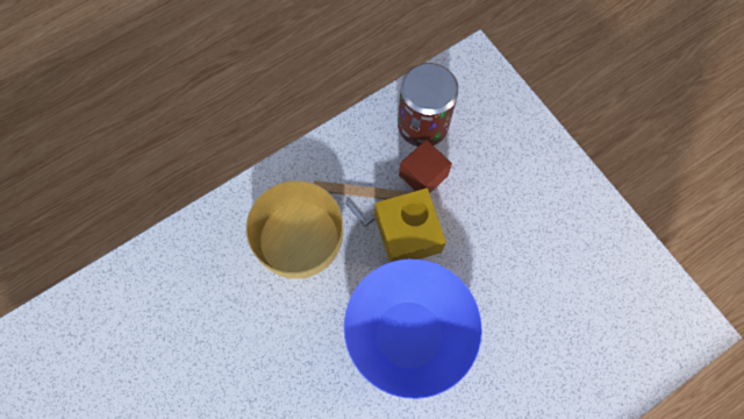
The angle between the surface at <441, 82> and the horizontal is 0 deg.
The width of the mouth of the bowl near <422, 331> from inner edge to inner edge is 16cm.
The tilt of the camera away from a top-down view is 19 deg.
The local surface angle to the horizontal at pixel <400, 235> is 0 deg.
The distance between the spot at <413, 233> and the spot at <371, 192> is 10cm.
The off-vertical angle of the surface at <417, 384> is 34 deg.
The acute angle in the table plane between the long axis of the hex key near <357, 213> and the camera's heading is 41 deg.
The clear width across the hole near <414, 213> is 4cm.
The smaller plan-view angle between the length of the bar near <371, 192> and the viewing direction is 84 deg.
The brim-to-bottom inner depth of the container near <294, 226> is 6cm.
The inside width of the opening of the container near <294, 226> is 12cm.
